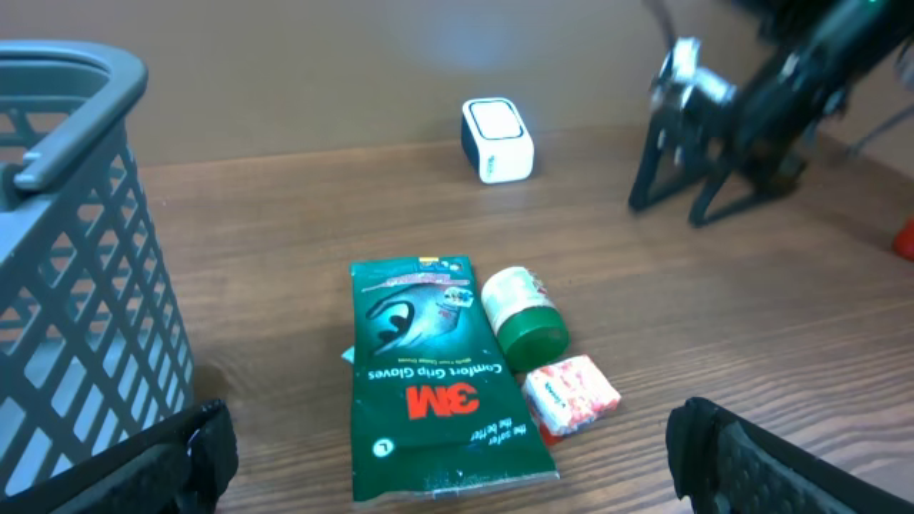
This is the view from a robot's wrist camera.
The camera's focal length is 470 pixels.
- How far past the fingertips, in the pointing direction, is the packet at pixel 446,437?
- approx. 175 mm
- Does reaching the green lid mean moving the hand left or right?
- right
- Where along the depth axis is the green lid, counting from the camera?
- approx. 416 mm
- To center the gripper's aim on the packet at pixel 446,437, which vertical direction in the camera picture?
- down
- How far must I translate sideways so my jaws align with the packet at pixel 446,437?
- 9 mm to the left
